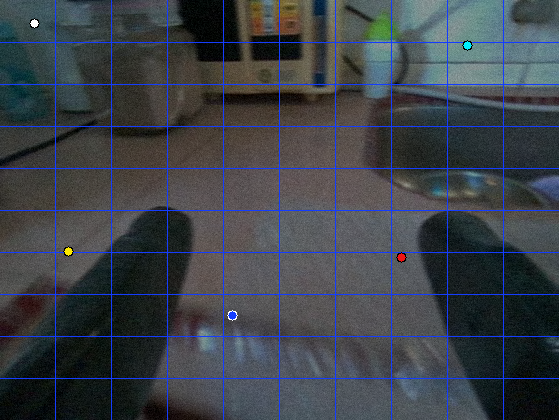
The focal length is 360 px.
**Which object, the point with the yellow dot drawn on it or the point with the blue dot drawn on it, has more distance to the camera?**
the point with the yellow dot drawn on it

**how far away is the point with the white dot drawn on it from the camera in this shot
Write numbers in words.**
eighteen inches

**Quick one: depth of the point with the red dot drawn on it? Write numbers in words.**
eight inches

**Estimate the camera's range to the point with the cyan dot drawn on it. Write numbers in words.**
twenty-two inches

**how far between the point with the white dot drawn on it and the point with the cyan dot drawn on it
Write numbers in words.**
twenty-five inches

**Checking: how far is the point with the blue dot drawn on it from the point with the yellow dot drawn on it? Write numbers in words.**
five inches

